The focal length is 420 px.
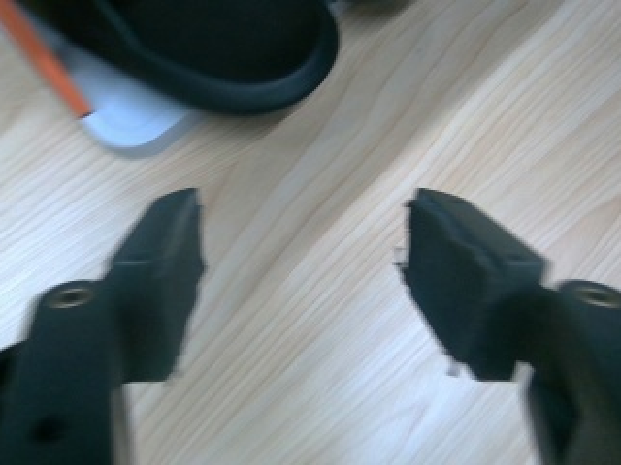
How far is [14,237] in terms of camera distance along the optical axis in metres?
0.179

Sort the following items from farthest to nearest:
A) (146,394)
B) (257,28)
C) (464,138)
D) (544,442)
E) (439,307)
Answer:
(464,138) → (257,28) → (146,394) → (439,307) → (544,442)

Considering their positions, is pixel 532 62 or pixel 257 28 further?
pixel 532 62

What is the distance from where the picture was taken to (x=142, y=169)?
196 mm

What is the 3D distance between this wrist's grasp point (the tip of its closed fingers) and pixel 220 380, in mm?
97

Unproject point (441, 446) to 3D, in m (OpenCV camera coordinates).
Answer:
(0.052, 0.086, 0.172)

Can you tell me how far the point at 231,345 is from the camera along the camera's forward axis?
176 mm

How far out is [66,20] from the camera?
17.7 cm

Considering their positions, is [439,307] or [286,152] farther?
[286,152]

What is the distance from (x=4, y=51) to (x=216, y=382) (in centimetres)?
20.2

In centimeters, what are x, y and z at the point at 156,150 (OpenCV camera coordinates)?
(-7.4, -4.0, 19.7)

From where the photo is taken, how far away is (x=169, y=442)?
0.162 m

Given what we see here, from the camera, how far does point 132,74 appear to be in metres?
0.181

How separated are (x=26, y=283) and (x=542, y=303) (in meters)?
0.192

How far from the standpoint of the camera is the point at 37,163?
0.191 m

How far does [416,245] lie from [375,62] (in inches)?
6.07

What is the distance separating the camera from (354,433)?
0.170 m

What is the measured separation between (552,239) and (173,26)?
0.652 ft

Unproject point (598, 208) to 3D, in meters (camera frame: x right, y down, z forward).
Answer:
(0.138, -0.012, 0.214)

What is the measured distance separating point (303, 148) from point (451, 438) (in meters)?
0.143

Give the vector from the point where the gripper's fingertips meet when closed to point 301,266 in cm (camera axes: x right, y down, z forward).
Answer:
(0.0, 2.0, 8.2)

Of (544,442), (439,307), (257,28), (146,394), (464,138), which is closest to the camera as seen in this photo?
(544,442)

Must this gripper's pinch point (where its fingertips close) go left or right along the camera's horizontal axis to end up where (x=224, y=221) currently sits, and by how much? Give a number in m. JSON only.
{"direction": "left", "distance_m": 0.036}

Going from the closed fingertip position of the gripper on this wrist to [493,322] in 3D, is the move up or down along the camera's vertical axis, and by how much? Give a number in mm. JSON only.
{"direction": "down", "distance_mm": 21}

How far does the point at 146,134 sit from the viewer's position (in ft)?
0.633

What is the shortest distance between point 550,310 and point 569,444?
0.021m

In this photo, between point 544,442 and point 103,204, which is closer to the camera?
point 544,442
